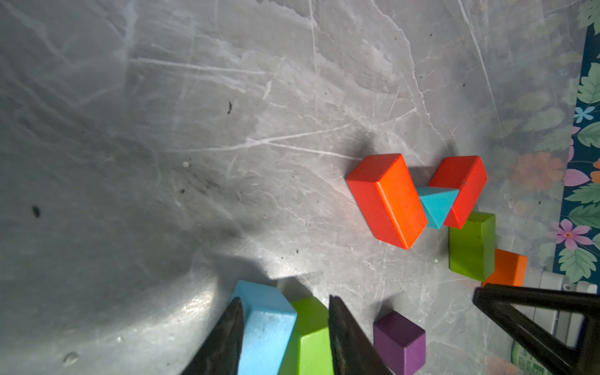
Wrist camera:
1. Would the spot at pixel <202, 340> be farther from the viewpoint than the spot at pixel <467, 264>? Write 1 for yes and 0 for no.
0
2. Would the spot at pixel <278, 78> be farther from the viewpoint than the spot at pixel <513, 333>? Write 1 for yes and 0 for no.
0
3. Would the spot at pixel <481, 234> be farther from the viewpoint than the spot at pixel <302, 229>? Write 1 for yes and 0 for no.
1
